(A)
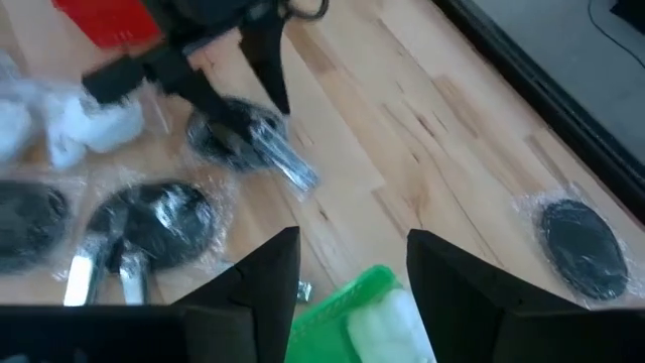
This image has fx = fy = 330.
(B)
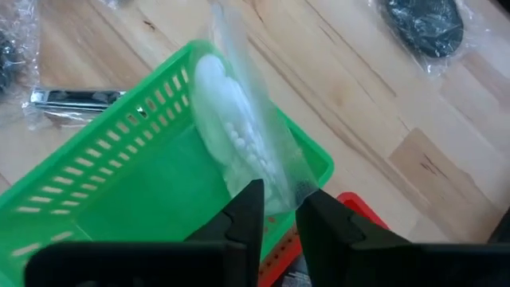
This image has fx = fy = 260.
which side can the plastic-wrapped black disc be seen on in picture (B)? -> Right
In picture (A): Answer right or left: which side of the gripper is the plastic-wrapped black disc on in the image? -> Left
